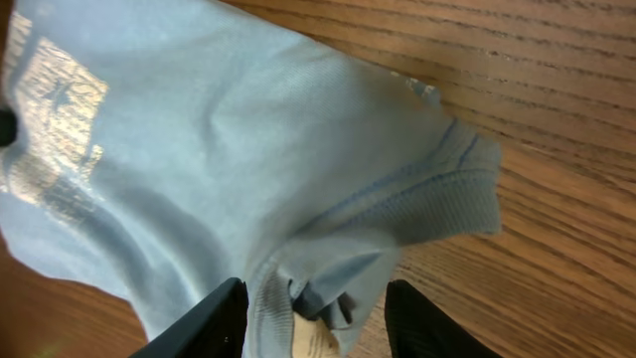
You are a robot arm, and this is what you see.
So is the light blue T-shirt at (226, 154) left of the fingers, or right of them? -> left
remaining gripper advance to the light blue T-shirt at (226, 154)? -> 8.0 cm
